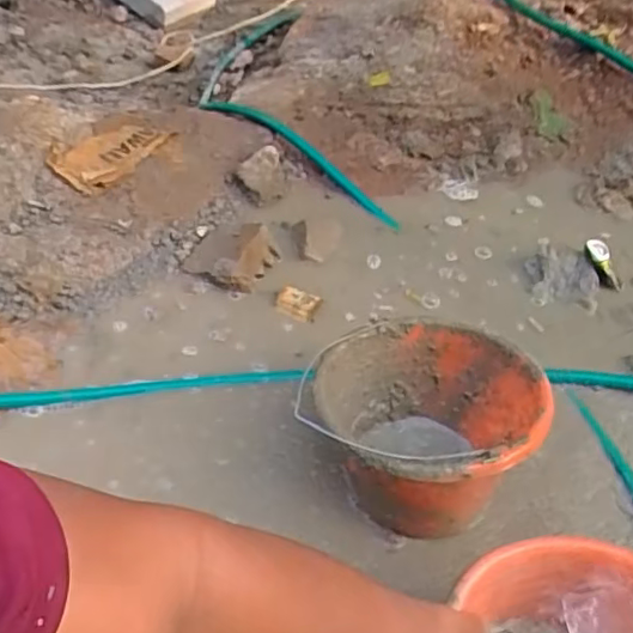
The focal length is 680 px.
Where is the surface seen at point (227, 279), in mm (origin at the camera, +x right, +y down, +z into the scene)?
(-128, -54, 980)

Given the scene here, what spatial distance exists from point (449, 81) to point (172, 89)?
67.5 cm

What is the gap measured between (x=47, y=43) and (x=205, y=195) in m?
0.881

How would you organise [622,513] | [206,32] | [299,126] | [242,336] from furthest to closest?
1. [206,32]
2. [299,126]
3. [242,336]
4. [622,513]

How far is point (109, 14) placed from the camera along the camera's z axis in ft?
6.184

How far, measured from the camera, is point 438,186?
1181 millimetres

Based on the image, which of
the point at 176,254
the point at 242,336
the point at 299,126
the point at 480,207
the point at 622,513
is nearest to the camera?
the point at 622,513

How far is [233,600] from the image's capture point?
12.56 inches

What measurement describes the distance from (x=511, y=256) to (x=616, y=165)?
32.9 centimetres

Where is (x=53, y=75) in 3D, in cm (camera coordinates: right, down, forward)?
(-63.4, -58.0, 161.6)

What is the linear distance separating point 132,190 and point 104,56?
2.807 ft

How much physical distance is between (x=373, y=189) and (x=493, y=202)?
0.660ft

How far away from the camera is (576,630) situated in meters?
0.547

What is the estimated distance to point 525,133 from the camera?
1.258 metres

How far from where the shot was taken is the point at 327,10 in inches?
66.86

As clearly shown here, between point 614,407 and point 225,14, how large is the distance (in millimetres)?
1565

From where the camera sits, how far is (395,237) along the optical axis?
107.8 cm

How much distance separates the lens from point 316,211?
1113 millimetres

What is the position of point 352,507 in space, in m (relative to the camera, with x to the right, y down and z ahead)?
(0.040, 0.217, 0.775)

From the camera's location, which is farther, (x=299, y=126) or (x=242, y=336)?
(x=299, y=126)

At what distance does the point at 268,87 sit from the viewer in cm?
140.3

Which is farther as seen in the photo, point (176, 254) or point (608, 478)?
point (176, 254)

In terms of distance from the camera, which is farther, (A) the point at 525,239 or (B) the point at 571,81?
(B) the point at 571,81
